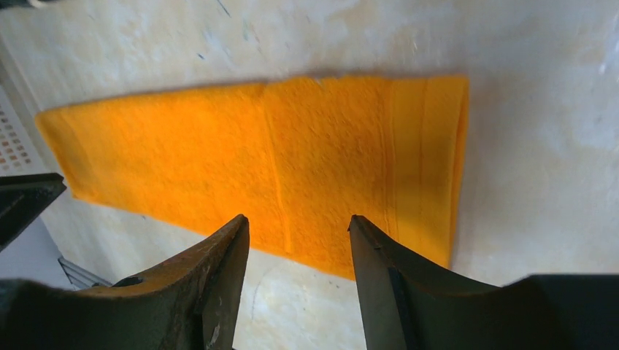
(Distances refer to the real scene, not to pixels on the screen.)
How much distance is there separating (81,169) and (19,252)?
510mm

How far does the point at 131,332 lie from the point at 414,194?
126 mm

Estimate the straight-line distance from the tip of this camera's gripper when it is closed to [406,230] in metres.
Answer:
0.054

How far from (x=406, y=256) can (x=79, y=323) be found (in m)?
0.079

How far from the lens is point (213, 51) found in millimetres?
194

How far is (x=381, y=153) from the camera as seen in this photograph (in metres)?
0.150

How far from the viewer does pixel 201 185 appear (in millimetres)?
251

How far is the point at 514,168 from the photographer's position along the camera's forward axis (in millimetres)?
127

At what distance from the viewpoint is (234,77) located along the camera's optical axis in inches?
7.59

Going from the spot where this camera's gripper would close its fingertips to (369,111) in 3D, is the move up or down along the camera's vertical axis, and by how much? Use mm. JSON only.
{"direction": "up", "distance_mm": 51}

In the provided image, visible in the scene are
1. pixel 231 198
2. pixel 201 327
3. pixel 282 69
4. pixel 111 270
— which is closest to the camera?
pixel 201 327

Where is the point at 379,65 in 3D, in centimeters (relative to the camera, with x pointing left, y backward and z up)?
(-3.1, -14.1, 5.0)

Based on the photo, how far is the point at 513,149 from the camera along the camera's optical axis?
12.4 centimetres

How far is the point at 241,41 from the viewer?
0.179 m

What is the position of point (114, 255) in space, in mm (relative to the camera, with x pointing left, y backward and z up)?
(302, -484, -122)

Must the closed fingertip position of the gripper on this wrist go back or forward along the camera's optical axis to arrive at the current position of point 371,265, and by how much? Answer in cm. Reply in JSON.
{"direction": "back", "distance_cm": 4.6}

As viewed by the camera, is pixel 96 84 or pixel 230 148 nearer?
pixel 230 148

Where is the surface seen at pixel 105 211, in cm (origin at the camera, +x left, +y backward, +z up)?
(27.8, -42.5, -4.6)

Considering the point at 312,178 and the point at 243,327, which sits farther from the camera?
the point at 243,327

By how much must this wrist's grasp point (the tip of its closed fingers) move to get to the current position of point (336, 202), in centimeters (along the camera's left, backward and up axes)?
(-1.9, -3.1, 0.6)

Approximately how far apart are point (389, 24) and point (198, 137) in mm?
154

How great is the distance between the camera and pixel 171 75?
227 millimetres

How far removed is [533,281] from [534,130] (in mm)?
104

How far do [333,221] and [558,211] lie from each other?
0.351 feet

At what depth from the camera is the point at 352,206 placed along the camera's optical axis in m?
0.175

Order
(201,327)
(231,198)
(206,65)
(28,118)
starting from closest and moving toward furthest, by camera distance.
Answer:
(201,327) → (206,65) → (231,198) → (28,118)

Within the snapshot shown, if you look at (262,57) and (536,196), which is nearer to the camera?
(536,196)
